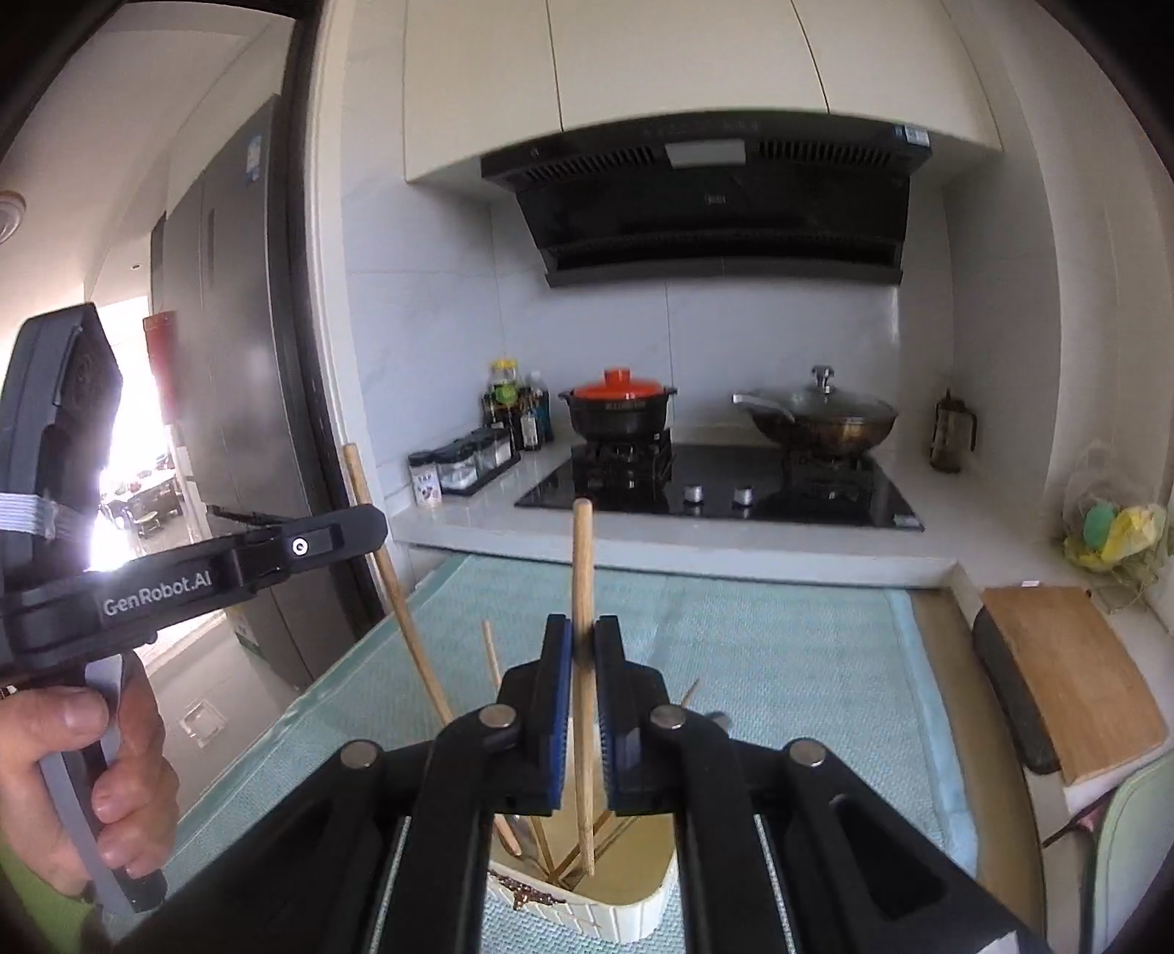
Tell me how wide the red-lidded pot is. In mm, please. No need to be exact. approx. 207 mm
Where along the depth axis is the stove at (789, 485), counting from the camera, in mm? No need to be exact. approx. 809 mm
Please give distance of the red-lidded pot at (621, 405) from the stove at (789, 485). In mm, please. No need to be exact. approx. 365 mm
